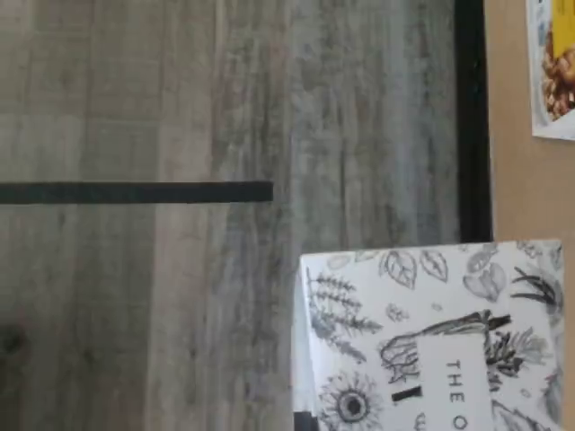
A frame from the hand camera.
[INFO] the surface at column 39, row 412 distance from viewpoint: 44.2cm
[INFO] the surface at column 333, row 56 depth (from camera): 50.9cm
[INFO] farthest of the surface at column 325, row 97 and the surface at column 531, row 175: The surface at column 325, row 97
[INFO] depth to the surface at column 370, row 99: 50.4cm
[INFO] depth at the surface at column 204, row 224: 47.6cm
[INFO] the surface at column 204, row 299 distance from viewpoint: 46.5cm
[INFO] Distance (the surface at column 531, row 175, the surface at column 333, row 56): 20.9cm
